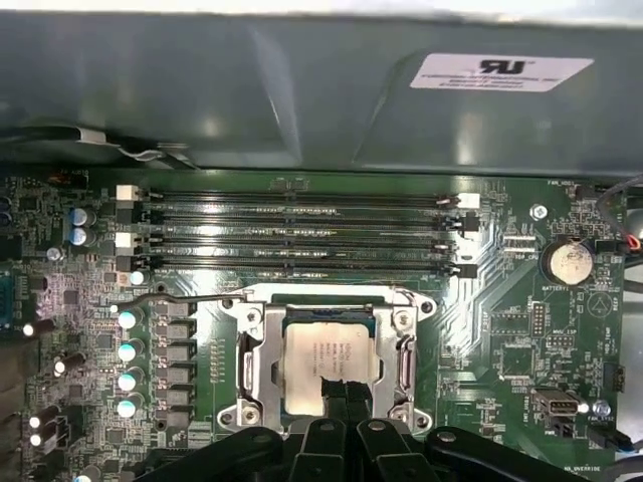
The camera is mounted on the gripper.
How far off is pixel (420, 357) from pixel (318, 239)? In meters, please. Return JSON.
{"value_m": 0.076}
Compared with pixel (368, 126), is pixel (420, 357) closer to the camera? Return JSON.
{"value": false}
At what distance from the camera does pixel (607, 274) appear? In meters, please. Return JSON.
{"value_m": 0.193}
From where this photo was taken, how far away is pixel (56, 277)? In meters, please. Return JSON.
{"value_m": 0.190}
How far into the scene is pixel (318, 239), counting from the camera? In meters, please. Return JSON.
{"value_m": 0.189}
